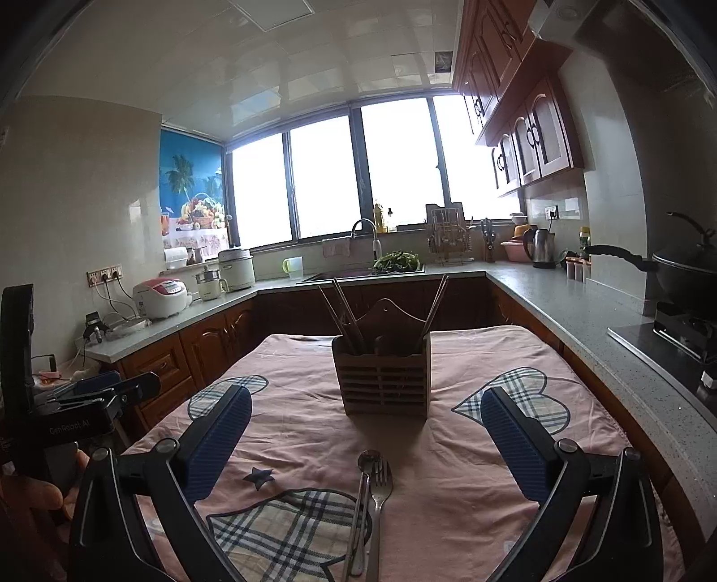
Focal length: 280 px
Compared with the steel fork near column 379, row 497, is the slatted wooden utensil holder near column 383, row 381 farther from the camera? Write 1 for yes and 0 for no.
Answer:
1
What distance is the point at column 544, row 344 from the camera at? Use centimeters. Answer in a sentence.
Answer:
The range from the camera to the point at column 544, row 344 is 56.8 cm.
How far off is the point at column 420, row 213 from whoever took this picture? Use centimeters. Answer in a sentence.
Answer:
The point at column 420, row 213 lies at roughly 212.3 cm from the camera.
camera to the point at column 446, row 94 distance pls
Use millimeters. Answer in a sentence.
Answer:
From the viewpoint of this photo, the point at column 446, row 94 is 1751 mm away.
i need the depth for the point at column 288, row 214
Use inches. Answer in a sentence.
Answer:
The depth of the point at column 288, row 214 is 93.2 in.
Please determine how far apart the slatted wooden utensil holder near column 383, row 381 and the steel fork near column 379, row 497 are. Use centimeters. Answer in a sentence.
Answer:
The slatted wooden utensil holder near column 383, row 381 and the steel fork near column 379, row 497 sit about 18.6 cm from each other.
